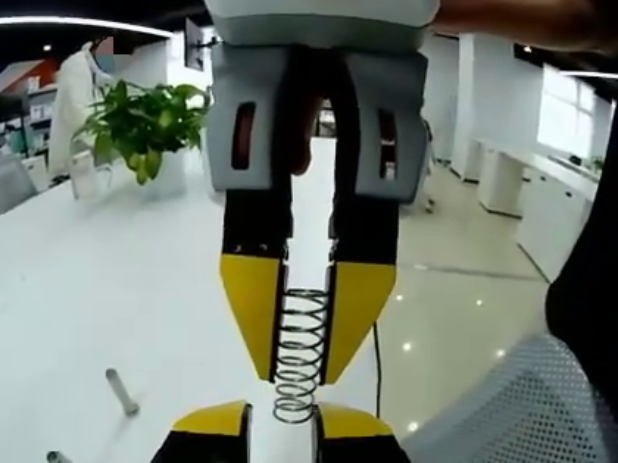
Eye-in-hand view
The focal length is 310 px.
Prompt: What is the distance between the camera and the surface at [233, 27]? I need it in centimetres.
Response: 9.1 cm

Prompt: How much farther into the scene does the surface at [164, 260] lie than the surface at [234, 127]? I need it in centimetres.
Response: 37.5 cm

Prompt: quick q: the surface at [423, 409] farther from cam than the surface at [36, 194]?
Response: nope

Prompt: Between the surface at [61, 119] and the surface at [278, 46], what's closest to the camera?
Response: the surface at [278, 46]

